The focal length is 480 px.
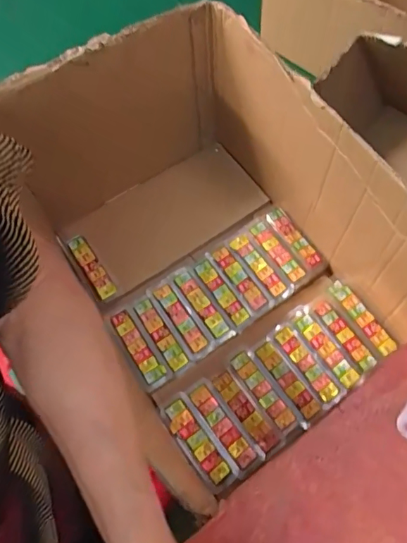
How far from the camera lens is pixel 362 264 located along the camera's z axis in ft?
2.287

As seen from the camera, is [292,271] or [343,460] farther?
[292,271]

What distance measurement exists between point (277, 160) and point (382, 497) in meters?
0.532

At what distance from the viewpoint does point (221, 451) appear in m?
0.666

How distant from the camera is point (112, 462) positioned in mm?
275

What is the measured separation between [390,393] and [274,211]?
1.606ft

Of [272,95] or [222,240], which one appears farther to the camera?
[222,240]

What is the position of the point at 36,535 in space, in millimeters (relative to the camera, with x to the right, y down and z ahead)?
(-130, 207, 400)

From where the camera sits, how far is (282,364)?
70.6 centimetres

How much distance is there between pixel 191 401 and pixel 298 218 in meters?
0.337

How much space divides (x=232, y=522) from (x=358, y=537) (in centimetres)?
8.8

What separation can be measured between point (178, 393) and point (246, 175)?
0.420 meters

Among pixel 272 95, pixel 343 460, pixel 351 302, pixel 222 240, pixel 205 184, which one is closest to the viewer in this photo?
pixel 343 460

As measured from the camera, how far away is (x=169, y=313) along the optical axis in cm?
75.7

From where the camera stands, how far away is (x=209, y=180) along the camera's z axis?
93.9 centimetres

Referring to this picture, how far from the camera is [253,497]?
1.132ft

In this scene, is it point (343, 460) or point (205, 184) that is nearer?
point (343, 460)

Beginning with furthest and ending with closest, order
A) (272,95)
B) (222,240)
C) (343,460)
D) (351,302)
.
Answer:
(222,240)
(351,302)
(272,95)
(343,460)

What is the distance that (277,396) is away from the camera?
2.262ft

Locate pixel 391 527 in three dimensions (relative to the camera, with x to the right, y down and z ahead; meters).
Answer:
(0.131, 0.178, 0.331)

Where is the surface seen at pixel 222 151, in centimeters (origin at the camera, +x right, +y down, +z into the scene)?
(3.6, -22.6, 89.7)

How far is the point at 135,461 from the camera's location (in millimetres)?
275

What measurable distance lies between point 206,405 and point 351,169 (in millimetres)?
381
